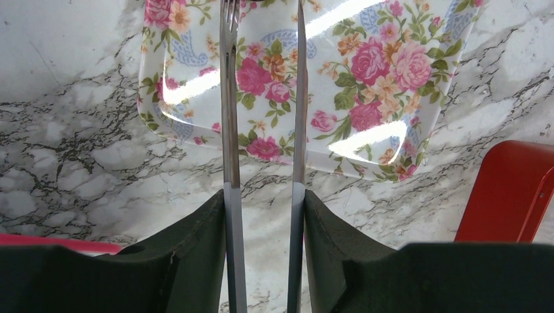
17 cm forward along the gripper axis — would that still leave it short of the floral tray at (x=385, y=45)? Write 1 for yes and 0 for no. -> 0
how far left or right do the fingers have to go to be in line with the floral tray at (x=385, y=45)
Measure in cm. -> 8.5 cm right.
